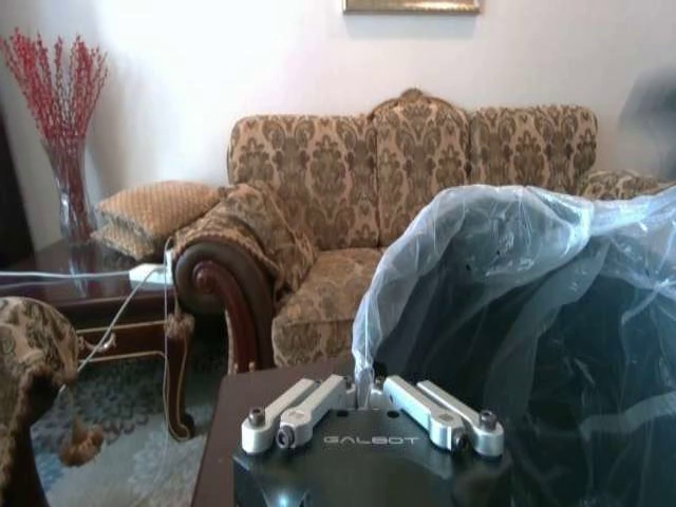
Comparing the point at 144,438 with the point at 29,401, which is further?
the point at 144,438

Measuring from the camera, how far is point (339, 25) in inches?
78.86

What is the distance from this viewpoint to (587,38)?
2.22 meters

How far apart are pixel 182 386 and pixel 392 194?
4.019 feet

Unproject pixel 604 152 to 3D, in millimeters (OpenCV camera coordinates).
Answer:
(1852, -543, 2385)

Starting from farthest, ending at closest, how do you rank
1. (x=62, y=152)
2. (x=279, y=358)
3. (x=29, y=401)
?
(x=62, y=152) → (x=279, y=358) → (x=29, y=401)

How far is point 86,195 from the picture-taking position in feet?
5.94

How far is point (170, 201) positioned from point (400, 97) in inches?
52.61

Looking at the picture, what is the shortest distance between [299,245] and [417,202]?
0.75m

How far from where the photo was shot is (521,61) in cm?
219.2

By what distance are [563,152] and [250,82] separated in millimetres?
1832

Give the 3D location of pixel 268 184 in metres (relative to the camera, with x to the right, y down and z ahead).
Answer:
(-0.370, -0.274, 1.748)

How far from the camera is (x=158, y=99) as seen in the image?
1.93 metres

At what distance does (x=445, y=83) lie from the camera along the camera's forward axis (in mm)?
2154

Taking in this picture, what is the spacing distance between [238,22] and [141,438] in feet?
5.41

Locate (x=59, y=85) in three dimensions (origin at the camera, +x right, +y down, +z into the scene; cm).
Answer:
(-143.0, -64.9, 173.1)

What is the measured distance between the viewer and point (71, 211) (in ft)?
5.72

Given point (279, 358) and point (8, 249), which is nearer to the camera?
point (279, 358)

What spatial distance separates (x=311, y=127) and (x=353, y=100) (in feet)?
1.40

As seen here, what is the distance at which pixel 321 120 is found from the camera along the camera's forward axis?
5.983ft

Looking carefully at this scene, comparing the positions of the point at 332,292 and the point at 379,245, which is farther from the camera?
the point at 379,245

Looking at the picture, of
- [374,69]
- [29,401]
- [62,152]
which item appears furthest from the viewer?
[374,69]

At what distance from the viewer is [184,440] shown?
1369 millimetres
